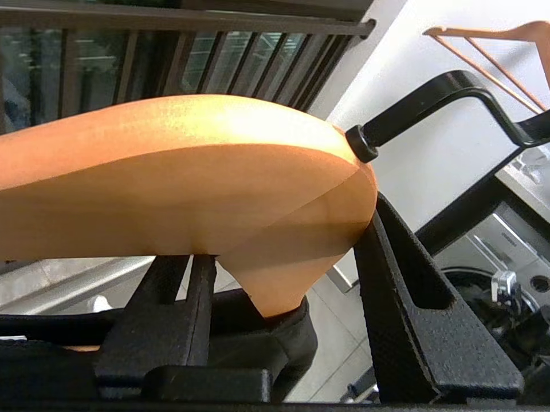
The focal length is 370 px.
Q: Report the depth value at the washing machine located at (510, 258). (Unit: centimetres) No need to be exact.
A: 134 centimetres
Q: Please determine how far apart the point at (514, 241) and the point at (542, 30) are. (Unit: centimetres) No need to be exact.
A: 69 centimetres
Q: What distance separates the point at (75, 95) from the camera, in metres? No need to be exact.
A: 0.81 metres
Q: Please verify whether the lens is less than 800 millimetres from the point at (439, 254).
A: no
